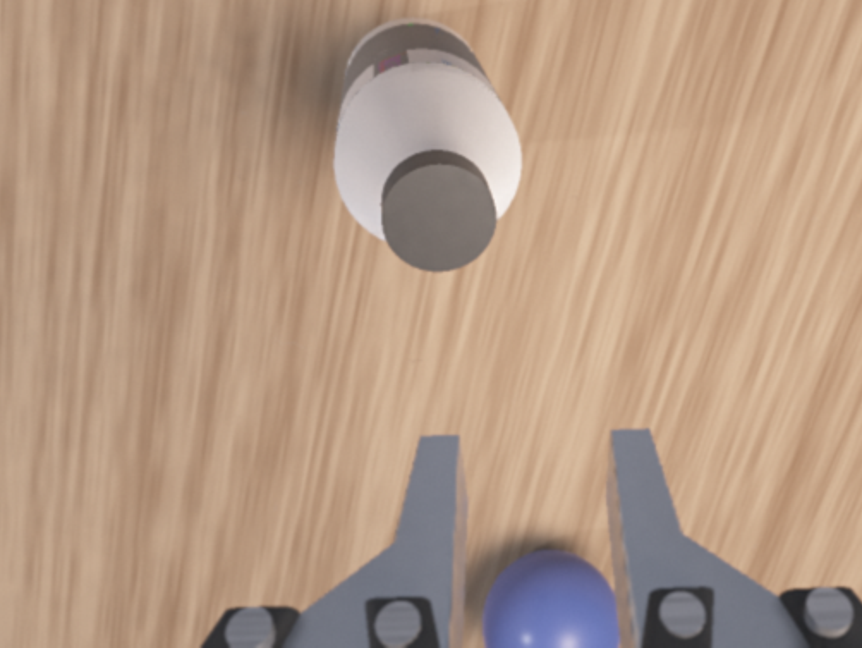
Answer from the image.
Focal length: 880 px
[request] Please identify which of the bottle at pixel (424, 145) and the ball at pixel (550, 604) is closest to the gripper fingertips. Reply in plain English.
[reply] When the bottle at pixel (424, 145) and the ball at pixel (550, 604) are compared by distance to the fingertips, the closer is the bottle.
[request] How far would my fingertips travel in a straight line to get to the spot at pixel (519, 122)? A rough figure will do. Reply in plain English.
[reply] Distance from the claw tips to the spot at pixel (519, 122) is estimated at 28 cm.
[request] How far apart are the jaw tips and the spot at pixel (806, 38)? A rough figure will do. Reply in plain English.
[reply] Distance from the fingertips to the spot at pixel (806, 38): 32 cm.
